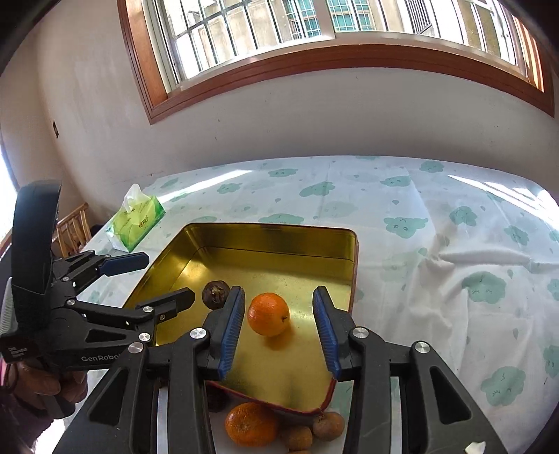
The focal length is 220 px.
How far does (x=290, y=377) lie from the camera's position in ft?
0.53

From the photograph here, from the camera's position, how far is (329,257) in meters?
0.25

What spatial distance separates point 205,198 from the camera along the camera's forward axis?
460mm

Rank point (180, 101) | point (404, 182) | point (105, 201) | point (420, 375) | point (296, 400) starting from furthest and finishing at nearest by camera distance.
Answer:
point (105, 201), point (180, 101), point (404, 182), point (296, 400), point (420, 375)

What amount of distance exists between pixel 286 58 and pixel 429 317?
62.7 cm

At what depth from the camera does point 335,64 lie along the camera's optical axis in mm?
399

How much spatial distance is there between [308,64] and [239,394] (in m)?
0.65

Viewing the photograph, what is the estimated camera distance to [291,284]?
0.784 ft

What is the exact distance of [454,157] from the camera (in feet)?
1.38

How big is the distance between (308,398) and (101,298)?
0.38 meters

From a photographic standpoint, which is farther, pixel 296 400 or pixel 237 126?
pixel 237 126

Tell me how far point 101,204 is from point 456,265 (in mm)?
2379

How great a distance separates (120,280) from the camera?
1.017 ft

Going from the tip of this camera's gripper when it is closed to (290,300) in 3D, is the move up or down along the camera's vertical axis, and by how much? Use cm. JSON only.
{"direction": "down", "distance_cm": 3.1}

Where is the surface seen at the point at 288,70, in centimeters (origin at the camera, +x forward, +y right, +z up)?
(45.2, 2.5, 45.2)

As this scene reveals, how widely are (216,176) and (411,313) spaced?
0.54 meters

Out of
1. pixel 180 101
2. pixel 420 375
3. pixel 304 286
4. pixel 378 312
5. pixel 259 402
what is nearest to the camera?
pixel 420 375

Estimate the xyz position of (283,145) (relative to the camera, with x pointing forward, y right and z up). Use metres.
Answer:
(0.625, 0.014, 0.287)

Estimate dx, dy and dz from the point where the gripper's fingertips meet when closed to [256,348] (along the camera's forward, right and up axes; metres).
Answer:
(0.060, -0.022, -0.071)

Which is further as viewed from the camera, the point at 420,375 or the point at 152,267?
the point at 152,267

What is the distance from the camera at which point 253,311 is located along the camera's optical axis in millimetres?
183

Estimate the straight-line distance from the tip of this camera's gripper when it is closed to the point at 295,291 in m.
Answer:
0.10

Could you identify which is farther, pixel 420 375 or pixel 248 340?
pixel 248 340

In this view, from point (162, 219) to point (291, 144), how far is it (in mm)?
424

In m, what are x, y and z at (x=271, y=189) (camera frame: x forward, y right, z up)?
(0.422, -0.014, 0.097)

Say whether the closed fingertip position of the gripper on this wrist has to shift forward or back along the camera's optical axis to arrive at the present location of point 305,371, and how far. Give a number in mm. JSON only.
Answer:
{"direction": "forward", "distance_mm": 32}

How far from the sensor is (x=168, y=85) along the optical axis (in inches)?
27.10
